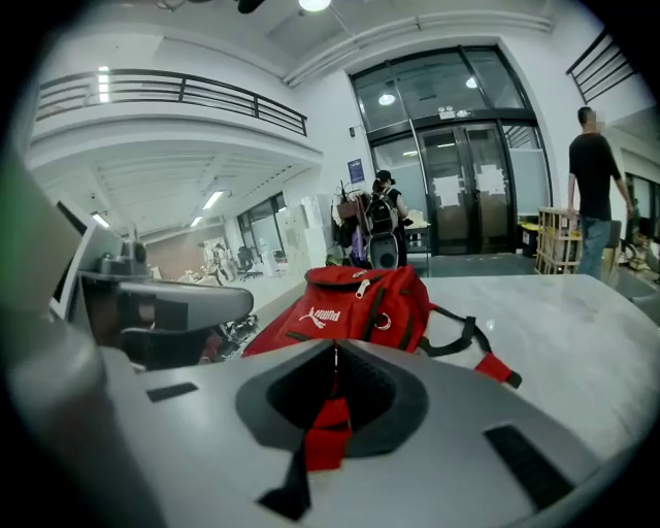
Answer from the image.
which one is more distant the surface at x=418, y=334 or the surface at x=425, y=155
surface at x=425, y=155
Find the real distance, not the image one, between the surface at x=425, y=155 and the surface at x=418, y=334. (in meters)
3.3
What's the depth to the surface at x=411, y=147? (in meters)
2.4
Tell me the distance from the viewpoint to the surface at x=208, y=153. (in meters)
1.8
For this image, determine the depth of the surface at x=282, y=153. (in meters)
2.2
